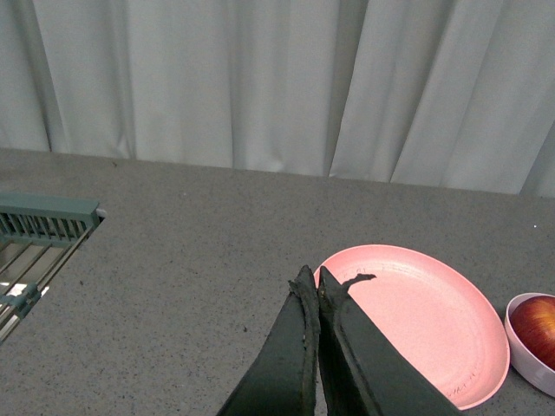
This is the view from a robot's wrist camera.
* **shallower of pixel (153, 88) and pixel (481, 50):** pixel (481, 50)
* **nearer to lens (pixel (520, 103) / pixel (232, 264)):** pixel (232, 264)
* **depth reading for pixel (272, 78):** 0.622 m
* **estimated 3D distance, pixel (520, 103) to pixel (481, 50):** 0.129 m
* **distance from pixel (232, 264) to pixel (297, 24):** 0.402 m
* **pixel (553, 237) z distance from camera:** 0.594 m
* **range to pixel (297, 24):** 0.565 m
